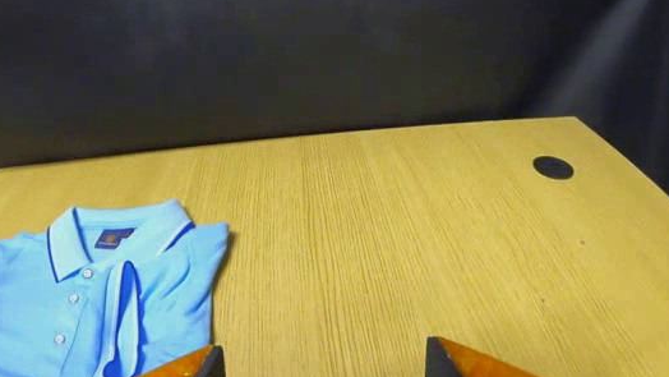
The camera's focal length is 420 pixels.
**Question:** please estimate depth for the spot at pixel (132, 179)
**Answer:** 45 centimeters

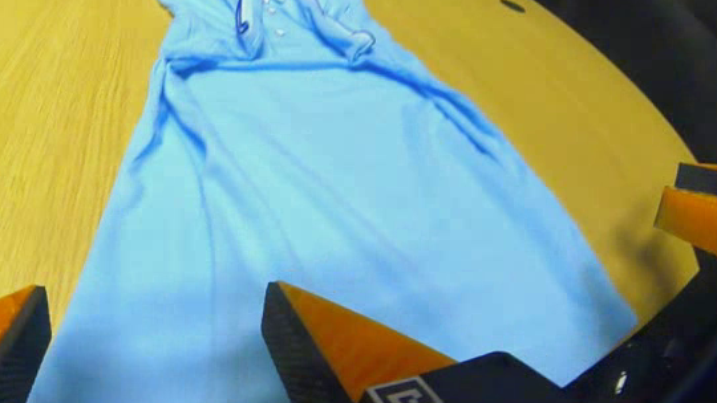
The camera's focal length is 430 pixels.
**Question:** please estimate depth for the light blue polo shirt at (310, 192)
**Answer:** 26 centimeters

